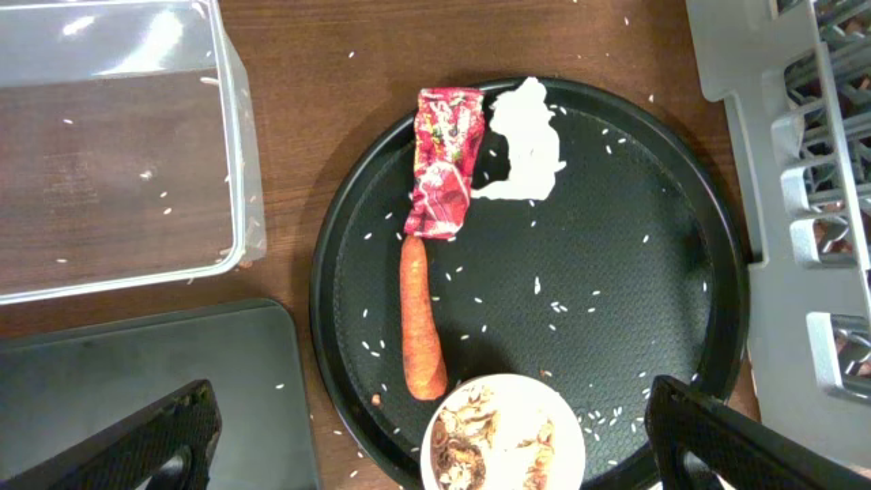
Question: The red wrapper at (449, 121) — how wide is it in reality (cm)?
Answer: 4.6 cm

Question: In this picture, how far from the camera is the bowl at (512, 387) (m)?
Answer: 0.345 m

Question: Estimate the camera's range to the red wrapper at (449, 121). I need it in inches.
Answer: 13.8 in

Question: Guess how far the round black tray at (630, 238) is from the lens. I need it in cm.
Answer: 38.4 cm

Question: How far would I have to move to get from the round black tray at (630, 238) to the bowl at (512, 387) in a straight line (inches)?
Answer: 6.5 in

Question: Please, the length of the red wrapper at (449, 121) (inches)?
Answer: 4.6 in

